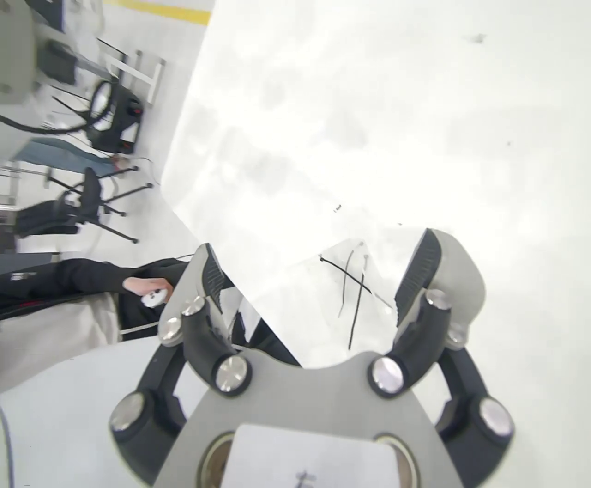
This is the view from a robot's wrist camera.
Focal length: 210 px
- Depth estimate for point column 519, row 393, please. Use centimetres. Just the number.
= 17.0
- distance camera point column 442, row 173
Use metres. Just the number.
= 0.207
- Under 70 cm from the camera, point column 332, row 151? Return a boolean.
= true
